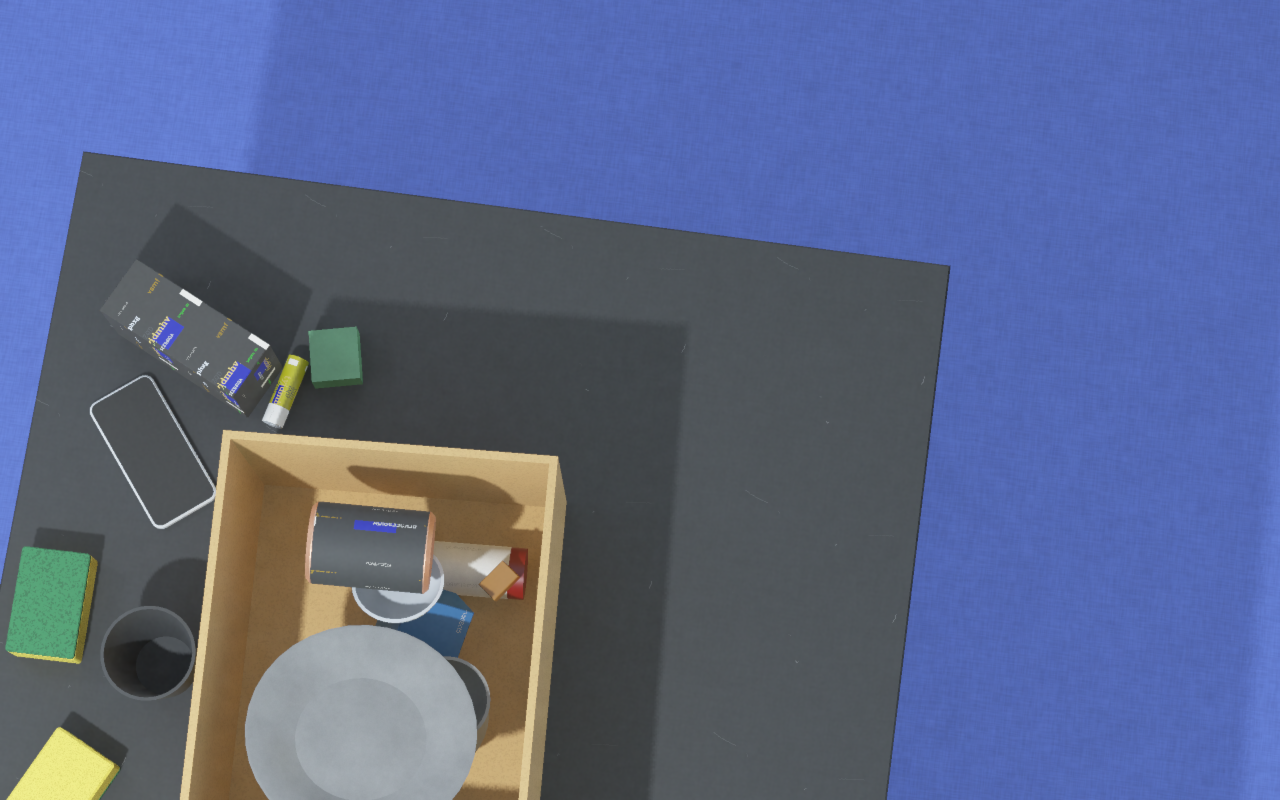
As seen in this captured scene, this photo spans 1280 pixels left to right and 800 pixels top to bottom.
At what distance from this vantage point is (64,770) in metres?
2.61

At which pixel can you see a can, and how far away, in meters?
(370, 547), 2.473 meters

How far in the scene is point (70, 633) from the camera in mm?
2637

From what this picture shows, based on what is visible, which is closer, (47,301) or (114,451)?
(114,451)

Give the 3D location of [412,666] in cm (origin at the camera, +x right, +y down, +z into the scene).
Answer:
(-20.5, 24.0, 251.2)

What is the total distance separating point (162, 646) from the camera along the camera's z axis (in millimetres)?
2669

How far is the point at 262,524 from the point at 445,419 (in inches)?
8.01

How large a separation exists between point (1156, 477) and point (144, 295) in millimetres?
1453

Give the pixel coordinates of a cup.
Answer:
[149,654]

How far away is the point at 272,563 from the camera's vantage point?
268.7 cm

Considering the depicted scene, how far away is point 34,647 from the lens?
2.63m

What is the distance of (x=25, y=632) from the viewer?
263.8cm

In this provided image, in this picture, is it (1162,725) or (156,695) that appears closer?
(156,695)

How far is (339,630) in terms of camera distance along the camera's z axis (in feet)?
8.24

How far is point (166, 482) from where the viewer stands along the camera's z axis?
2.70 meters

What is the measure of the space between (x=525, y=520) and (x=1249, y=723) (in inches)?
47.44

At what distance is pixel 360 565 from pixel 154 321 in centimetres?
35.0

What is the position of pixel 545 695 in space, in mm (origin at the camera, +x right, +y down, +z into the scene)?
(-88, 274, 2591)

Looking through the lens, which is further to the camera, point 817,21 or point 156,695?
point 817,21
